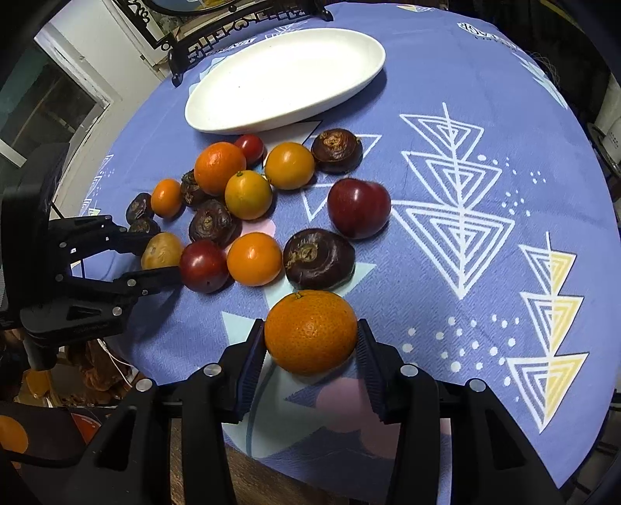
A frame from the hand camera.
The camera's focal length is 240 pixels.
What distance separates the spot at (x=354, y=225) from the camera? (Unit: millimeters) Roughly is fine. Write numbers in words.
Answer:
One hundred thirty-eight millimetres.
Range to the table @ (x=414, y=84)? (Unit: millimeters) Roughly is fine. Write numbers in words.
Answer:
One hundred ninety-two millimetres.
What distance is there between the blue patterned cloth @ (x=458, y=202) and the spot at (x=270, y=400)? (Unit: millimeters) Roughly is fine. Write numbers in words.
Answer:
One hundred eighty-five millimetres.
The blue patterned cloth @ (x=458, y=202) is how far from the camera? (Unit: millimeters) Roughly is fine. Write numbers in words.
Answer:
One hundred forty-nine millimetres.
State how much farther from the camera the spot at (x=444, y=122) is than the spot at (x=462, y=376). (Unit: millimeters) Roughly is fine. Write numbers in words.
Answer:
Fifty-six millimetres.
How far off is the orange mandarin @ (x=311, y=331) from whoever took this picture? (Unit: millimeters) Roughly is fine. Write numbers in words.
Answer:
Ninety-seven millimetres.
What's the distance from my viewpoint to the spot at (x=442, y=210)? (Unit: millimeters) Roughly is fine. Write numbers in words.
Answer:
One hundred forty-nine millimetres.
